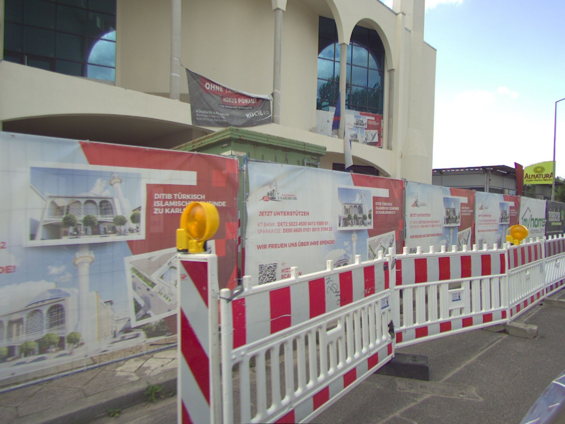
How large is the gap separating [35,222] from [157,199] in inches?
37.2

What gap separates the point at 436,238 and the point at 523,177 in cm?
2663

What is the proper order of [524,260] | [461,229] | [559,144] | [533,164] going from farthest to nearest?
[533,164] → [559,144] → [461,229] → [524,260]

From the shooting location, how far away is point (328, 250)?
15.6 feet

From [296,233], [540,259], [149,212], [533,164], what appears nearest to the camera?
[149,212]

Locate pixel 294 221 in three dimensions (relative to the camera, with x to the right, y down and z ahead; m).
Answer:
(0.15, 0.11, 4.34)

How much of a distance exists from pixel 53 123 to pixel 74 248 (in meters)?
12.3

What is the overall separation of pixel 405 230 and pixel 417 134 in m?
16.8

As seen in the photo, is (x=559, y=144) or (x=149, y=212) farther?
(x=559, y=144)

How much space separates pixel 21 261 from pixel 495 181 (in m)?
33.8

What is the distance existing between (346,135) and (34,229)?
1500cm

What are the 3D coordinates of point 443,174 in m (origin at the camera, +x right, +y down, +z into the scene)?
(14.70, -3.31, 31.98)

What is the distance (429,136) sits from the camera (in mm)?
22968

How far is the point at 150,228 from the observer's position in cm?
322

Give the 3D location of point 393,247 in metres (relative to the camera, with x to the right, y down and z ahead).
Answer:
(1.85, 0.58, 5.87)

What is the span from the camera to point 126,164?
306 centimetres

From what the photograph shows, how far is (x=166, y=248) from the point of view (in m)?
3.29

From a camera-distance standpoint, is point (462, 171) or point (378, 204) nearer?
point (378, 204)

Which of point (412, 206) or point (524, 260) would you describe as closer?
point (524, 260)

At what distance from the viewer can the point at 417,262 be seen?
6474 mm

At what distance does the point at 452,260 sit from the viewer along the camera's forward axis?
759 centimetres

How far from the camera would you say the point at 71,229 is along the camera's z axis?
2787 millimetres

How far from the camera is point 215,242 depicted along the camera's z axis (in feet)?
11.9
